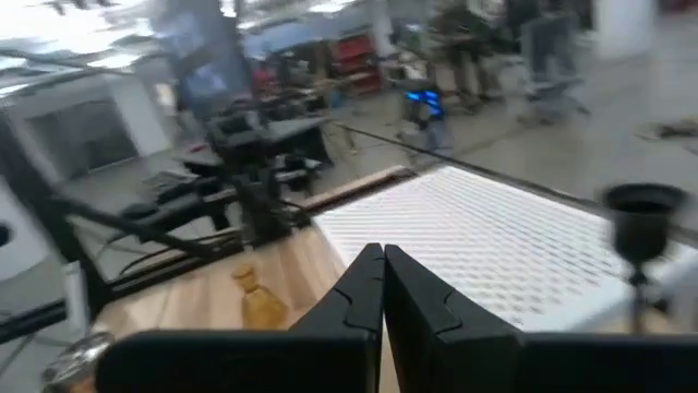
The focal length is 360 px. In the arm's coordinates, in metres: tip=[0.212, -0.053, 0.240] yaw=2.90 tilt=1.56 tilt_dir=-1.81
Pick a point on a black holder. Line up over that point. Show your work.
Black holder: at (644, 224)
Spot straight below the gripper: below the image
Gap right in the image ≈ 0.113 m
Gap up in the image ≈ 0.047 m
Image right, in the arm's axes = (cos(yaw), sin(yaw)) = (cos(2.90), sin(2.90)) = (-0.971, 0.239)
Image up, in the arm's axes = (-sin(yaw), cos(yaw)) = (-0.239, -0.971)
Move = gap right × image right + gap up × image up = 0.113 × (-0.971, 0.239) + 0.047 × (-0.239, -0.971) = (-0.121, -0.019) m
New position = tip + move = (0.212, -0.053) + (-0.121, -0.019) = (0.091, -0.072) m
Distance to move = √((-0.121)² + (-0.019)²) = 0.122 m
Lined up already (within 0.02 m)? 0.122 ≥ 0.02, so no
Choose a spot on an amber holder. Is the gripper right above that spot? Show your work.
Amber holder: at (259, 306)
Spot straight below the gripper: below the image
Gap right in the image ≈ -0.209 m
Gap up in the image ≈ 0.327 m
Image right, in the arm's axes = (cos(yaw), sin(yaw)) = (cos(2.90), sin(2.90)) = (-0.971, 0.239)
Image up, in the arm's axes = (-sin(yaw), cos(yaw)) = (-0.239, -0.971)
Move = gap right × image right + gap up × image up = -0.209 × (-0.971, 0.239) + 0.327 × (-0.239, -0.971) = (0.125, -0.367) m
New position = tip + move = (0.212, -0.053) + (0.125, -0.367) = (0.337, -0.420) m
Distance to move = √(0.125² + (-0.367)²) = 0.388 m
Lined up (within 0.02 m)? 0.388 ≥ 0.02, so no
